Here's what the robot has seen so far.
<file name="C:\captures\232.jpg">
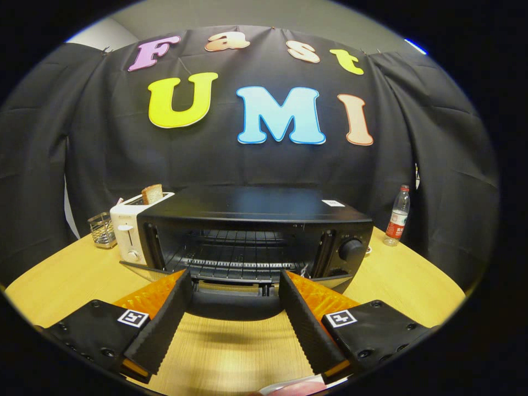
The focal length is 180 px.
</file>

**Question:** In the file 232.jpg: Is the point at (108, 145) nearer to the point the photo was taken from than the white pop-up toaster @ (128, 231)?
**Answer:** No

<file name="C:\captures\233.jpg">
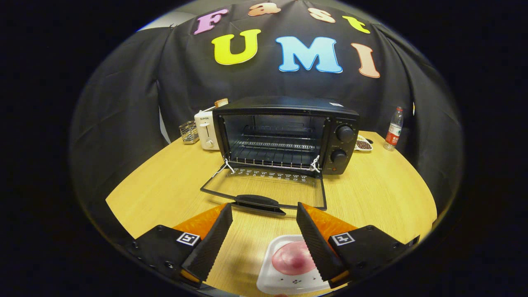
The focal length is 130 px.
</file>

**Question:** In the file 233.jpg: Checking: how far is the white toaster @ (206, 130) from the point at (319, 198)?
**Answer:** My estimate is 427 millimeters.

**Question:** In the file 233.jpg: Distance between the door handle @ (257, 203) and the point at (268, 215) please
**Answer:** Straight line: 45 millimeters.

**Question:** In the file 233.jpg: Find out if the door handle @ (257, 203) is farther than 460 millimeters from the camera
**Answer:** No

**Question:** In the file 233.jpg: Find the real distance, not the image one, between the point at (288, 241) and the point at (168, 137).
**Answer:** About 1081 millimeters.

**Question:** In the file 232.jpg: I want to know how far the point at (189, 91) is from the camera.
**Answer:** That's 538 millimeters.

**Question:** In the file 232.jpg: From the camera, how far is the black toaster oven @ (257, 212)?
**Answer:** Maybe 241 millimeters.

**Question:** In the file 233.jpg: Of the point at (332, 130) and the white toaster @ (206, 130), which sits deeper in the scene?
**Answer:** Probably the white toaster @ (206, 130).

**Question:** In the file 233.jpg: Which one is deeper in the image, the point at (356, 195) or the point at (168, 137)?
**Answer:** My answer is the point at (168, 137).

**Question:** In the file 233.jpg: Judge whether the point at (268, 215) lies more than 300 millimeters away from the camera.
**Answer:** No

